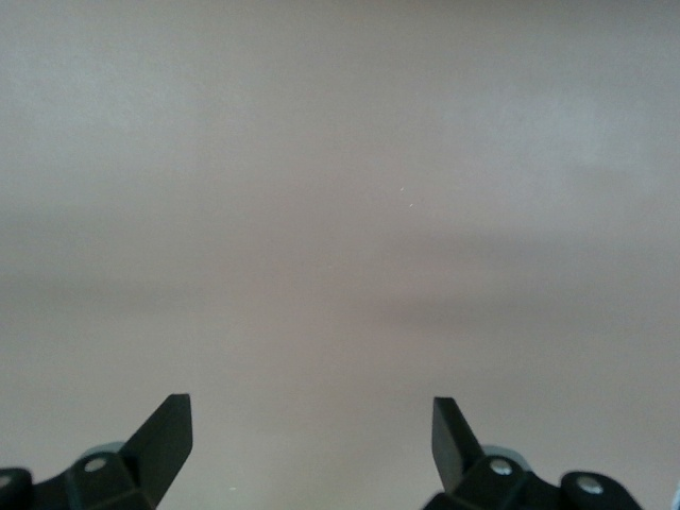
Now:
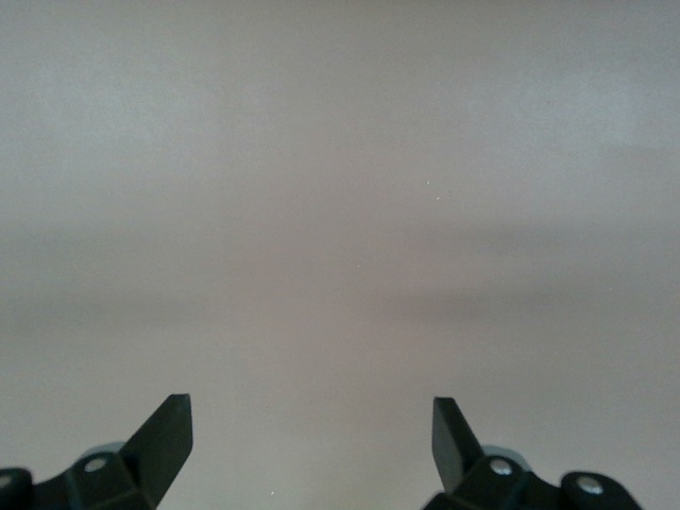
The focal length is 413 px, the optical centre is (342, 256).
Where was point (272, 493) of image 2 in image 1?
[232, 489]
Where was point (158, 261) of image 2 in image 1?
[129, 251]
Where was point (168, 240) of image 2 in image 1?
[140, 230]
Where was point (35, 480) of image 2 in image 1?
on the gripper
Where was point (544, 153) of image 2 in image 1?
[514, 168]
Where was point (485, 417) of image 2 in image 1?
hidden
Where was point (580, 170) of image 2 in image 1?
[547, 186]
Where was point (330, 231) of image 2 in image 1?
[304, 230]
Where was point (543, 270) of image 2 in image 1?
[508, 280]
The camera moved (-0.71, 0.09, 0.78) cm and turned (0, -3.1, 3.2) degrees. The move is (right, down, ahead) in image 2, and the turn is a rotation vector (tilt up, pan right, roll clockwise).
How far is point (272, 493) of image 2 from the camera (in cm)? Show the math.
In image 1: (232, 489)
Lens distortion: small
Corrected for the turn = (232, 489) rotated by (0, 3.1, -3.2) degrees = (269, 491)
Shift in x = 269 - 272 = -3 px, too small to triangulate
Depth: about 58.6 cm
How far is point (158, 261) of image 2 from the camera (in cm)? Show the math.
In image 1: (129, 251)
Lens distortion: small
Corrected for the turn = (129, 251) rotated by (0, 3.1, -3.2) degrees = (157, 262)
Shift in x = 157 - 158 = -1 px, too small to triangulate
Depth: about 50.1 cm
